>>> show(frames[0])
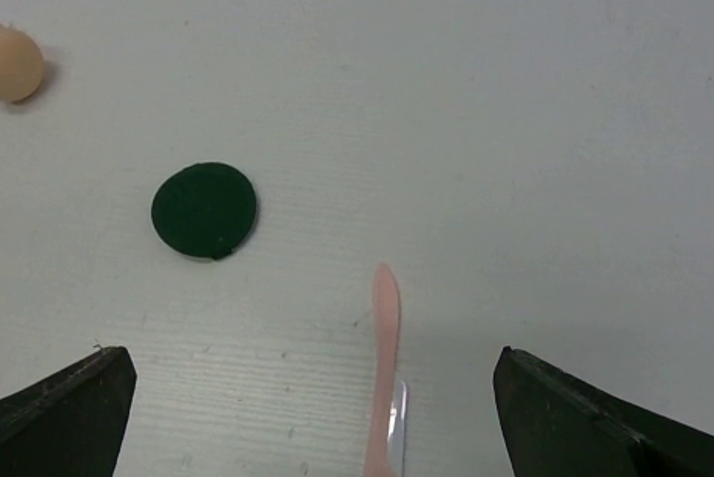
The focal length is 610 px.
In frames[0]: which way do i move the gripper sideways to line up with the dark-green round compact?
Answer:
left
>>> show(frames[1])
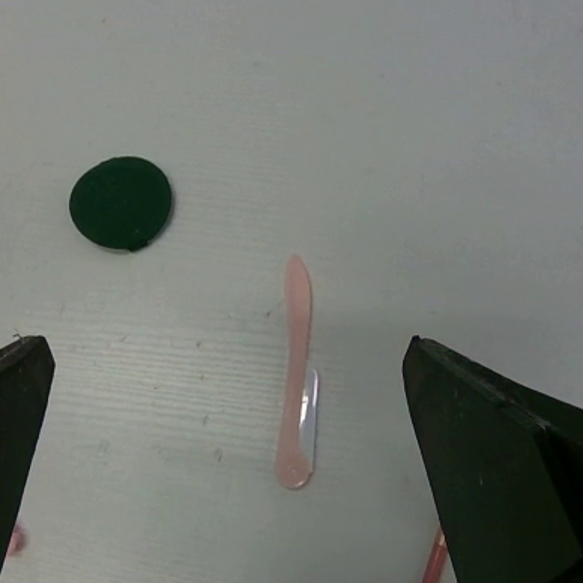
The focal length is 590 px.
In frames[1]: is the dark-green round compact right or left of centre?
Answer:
left
